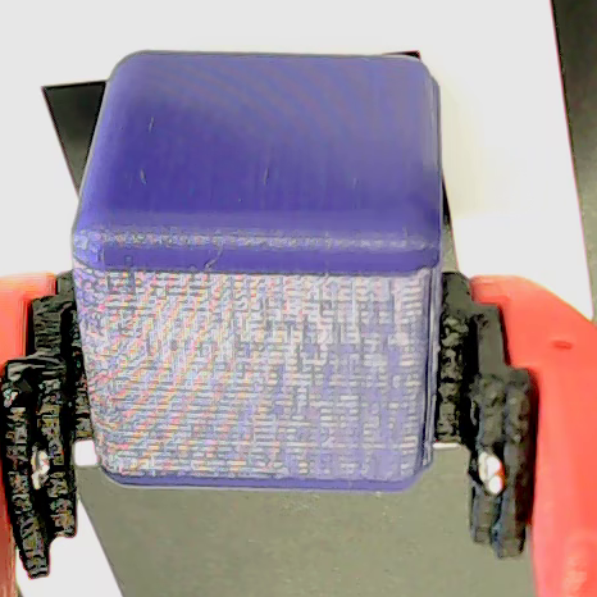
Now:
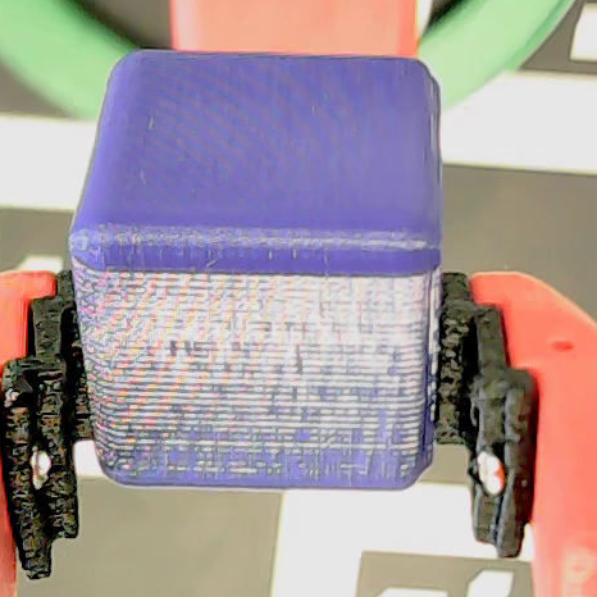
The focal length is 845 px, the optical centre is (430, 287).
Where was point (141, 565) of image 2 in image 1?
out of view
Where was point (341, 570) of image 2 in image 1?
out of view
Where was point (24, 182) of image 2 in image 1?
out of view
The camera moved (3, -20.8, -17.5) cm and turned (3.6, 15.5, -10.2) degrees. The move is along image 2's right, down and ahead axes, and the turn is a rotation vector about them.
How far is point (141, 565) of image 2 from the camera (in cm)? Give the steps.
In image 1: out of view, so can't triangulate
Depth ≈ 13.7 cm
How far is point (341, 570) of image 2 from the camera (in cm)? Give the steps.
In image 1: out of view, so can't triangulate
Depth ≈ 14.0 cm
